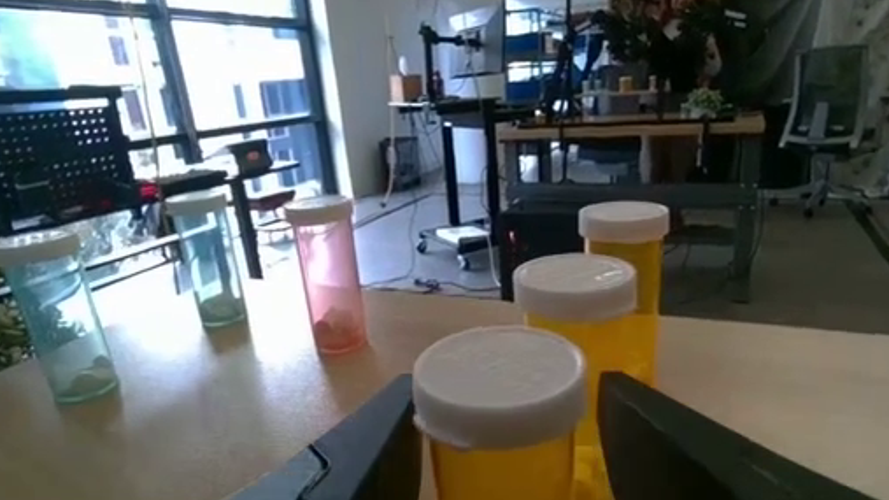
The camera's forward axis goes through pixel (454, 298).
What are the components, in centimetres, of the vector that starts at the fingertips and ends at the pink bottle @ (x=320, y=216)? Use camera axes x right, y up, z backward. (-6.5, 4.9, -10.6)
